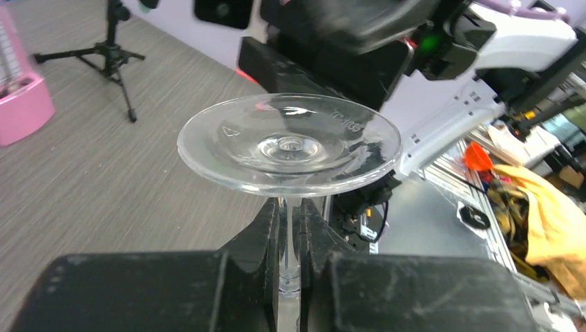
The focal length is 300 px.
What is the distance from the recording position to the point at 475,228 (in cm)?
84.4

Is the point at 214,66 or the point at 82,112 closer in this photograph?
the point at 82,112

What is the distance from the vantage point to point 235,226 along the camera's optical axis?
48.6 centimetres

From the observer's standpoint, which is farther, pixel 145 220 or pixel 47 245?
pixel 145 220

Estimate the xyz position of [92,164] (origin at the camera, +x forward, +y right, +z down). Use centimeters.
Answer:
(43.6, -29.5, -0.2)

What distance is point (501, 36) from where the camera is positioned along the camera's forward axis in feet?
1.031

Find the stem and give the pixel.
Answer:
(290,238)

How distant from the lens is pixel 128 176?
452mm

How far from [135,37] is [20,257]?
0.514m

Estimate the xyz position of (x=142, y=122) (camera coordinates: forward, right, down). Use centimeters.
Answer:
(52.6, -26.6, -7.7)

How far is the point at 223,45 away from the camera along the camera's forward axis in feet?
2.429

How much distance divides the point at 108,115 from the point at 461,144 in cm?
122.7

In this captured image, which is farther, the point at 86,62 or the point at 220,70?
the point at 220,70

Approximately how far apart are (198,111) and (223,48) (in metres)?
0.228

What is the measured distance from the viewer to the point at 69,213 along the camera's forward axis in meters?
0.382

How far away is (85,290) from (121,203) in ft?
1.482

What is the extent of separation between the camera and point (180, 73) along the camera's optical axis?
65.7cm

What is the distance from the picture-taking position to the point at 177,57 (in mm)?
689
